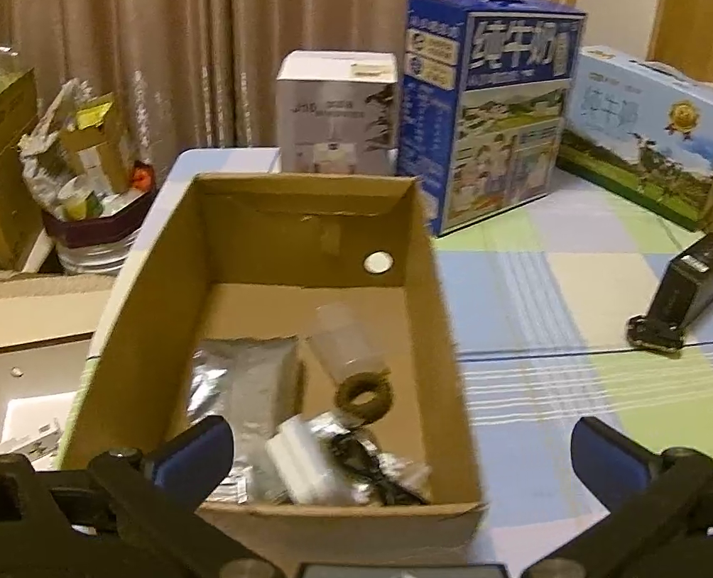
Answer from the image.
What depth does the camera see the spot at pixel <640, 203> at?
0.728 m

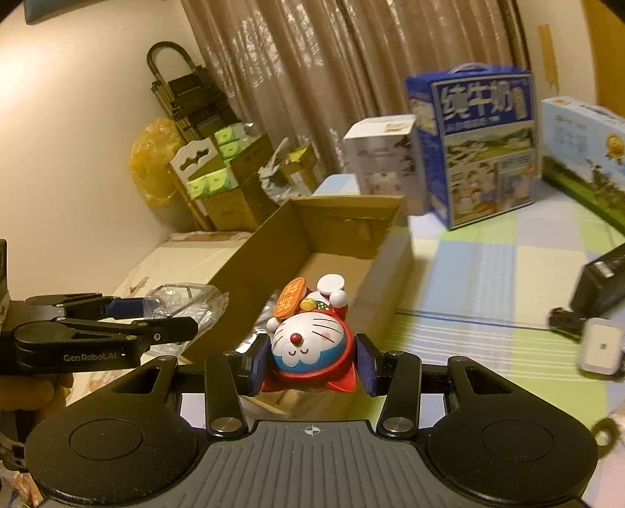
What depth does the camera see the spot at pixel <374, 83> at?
1.263 m

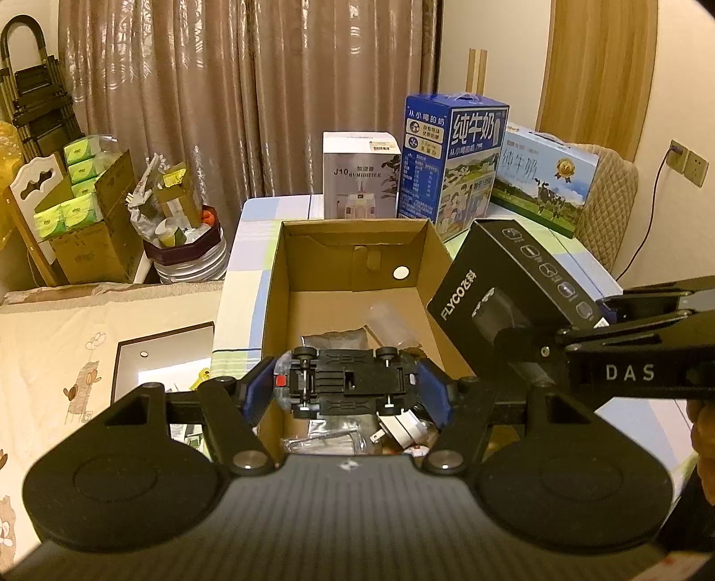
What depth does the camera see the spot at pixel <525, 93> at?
0.746 m

